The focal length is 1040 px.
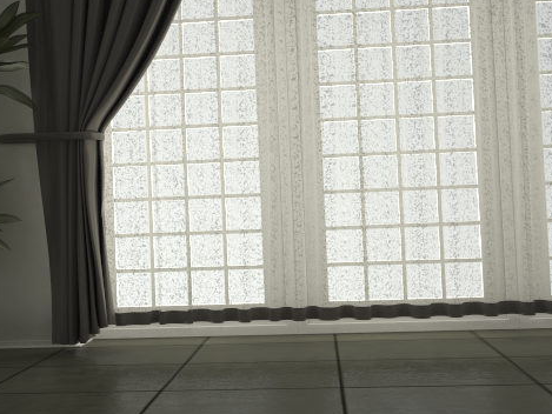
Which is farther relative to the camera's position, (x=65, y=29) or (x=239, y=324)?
(x=239, y=324)

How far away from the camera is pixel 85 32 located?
4.49 meters

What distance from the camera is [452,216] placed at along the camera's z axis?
450cm

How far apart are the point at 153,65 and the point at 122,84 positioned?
0.25 m

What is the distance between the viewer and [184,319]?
15.0 feet

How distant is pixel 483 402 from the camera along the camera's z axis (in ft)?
10.0

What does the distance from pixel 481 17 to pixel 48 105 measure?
1.92 meters

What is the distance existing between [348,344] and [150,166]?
1173mm

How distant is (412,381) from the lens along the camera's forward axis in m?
3.46

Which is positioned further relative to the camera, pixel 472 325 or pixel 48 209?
pixel 472 325

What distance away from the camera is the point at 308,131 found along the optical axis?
15.2 ft

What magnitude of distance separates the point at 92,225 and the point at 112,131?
1.70 ft

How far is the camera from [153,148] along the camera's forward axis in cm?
459

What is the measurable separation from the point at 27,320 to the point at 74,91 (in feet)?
3.57

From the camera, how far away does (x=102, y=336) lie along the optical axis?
193 inches

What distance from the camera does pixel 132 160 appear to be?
15.1ft

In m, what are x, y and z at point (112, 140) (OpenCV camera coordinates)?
(-0.74, -0.30, 4.64)

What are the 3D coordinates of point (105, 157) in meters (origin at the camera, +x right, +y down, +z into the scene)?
(-0.77, -0.23, 4.63)

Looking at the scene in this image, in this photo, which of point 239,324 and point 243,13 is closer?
point 243,13

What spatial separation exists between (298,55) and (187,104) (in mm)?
532

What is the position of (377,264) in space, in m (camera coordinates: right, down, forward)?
(0.44, 0.25, 4.59)
